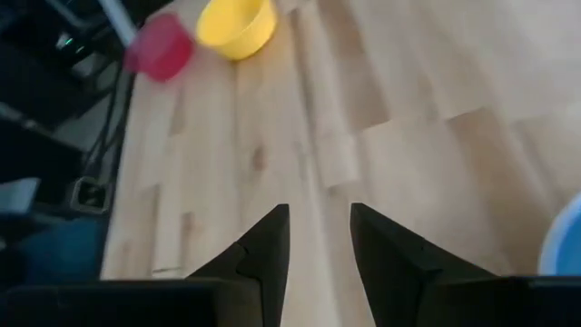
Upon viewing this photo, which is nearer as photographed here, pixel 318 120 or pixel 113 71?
pixel 318 120

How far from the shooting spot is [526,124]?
9.37 inches

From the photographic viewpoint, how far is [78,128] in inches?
101.81

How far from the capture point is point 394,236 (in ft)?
0.252

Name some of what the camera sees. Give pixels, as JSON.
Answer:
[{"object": "red bowl", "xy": [161, 45]}]

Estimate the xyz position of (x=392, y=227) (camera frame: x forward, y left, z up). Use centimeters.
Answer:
(8.4, -2.7, -1.8)

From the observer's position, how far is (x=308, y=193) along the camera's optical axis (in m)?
0.301

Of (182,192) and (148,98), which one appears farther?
(148,98)

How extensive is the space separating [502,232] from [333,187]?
14.1 centimetres

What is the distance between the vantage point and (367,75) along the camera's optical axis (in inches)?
12.82

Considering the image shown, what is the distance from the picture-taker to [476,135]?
252 millimetres

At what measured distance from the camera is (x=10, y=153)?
184.0cm

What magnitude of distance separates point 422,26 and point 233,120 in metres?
0.249

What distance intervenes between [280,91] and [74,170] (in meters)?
2.441

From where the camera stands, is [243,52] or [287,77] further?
[243,52]

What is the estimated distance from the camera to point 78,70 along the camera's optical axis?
9.379 ft

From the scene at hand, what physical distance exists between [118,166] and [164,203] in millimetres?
141

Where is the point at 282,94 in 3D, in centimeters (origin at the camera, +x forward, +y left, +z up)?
(37.1, 1.7, 8.9)
